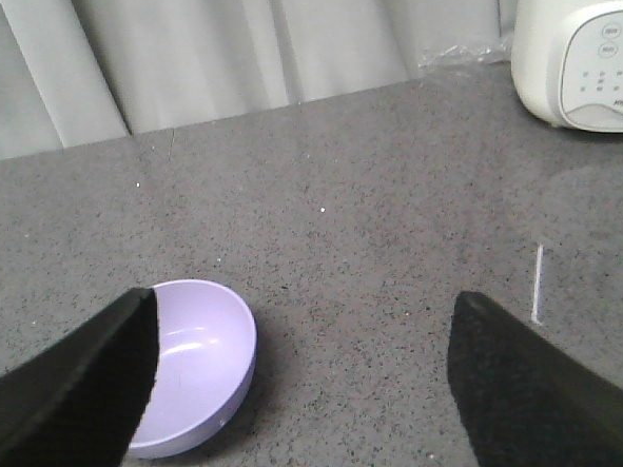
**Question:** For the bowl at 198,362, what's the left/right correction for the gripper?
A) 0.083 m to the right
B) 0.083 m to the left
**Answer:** B)

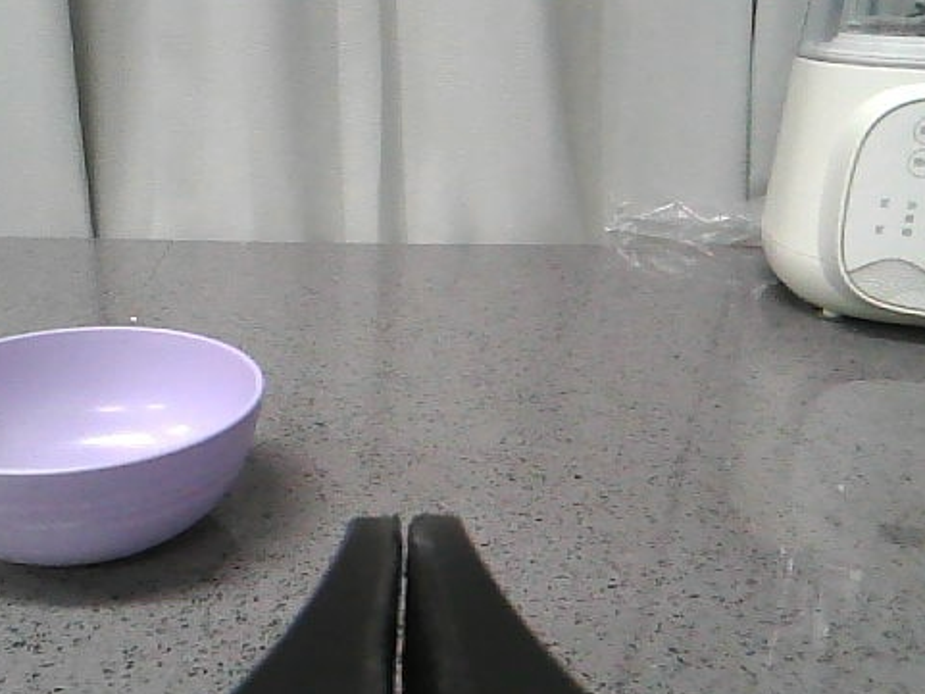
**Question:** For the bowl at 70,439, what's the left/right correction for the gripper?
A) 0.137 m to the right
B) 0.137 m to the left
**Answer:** B)

